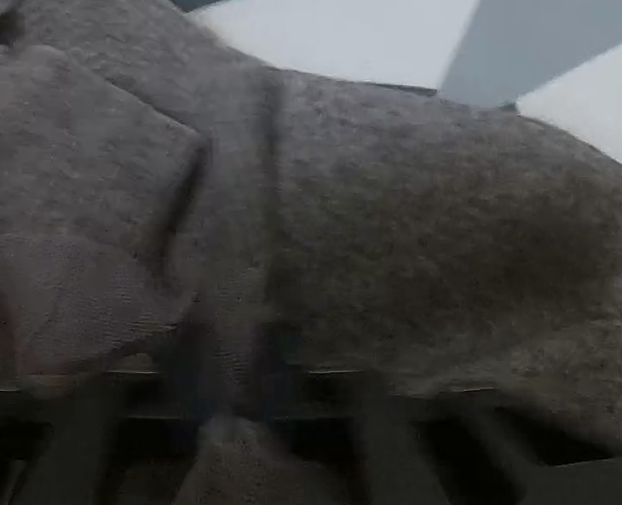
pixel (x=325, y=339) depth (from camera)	15cm
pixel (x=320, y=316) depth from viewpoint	15cm
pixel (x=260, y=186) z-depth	16cm
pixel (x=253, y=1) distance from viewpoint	29cm
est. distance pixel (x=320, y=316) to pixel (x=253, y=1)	19cm
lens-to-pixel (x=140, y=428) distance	8cm
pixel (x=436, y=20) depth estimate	26cm
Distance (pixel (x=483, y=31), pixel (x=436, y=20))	2cm
